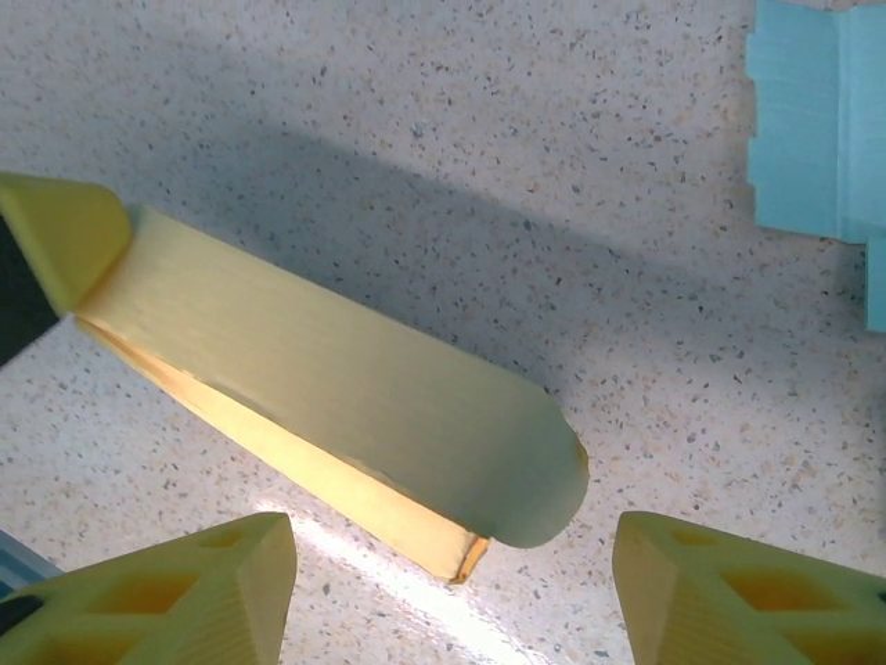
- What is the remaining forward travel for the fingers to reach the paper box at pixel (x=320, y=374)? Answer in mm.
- 51 millimeters.
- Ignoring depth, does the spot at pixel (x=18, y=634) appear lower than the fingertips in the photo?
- Yes.
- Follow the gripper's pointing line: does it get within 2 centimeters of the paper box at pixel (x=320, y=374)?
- No.
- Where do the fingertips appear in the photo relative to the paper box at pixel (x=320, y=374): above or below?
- Below.
